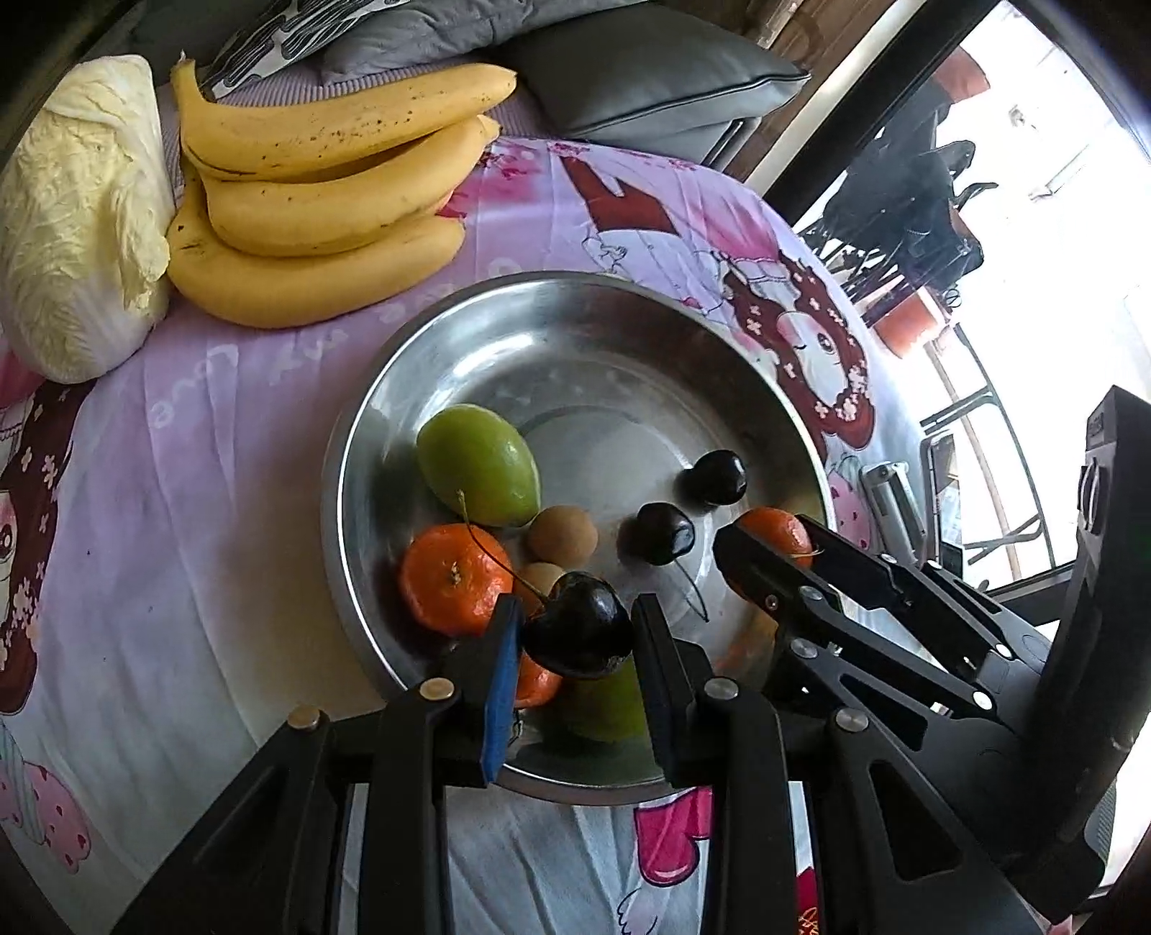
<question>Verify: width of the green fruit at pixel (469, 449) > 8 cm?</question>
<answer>no</answer>
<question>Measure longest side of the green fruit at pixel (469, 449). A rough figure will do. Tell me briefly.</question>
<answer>It's about 5 cm long.</answer>
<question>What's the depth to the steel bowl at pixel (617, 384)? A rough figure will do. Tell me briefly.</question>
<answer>The steel bowl at pixel (617, 384) sits about 23 cm away.</answer>
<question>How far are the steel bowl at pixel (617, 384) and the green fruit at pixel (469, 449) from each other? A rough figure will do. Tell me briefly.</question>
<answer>roughly 10 cm</answer>
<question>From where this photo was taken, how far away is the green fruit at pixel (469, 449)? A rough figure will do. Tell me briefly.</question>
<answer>It's about 15 cm away.</answer>
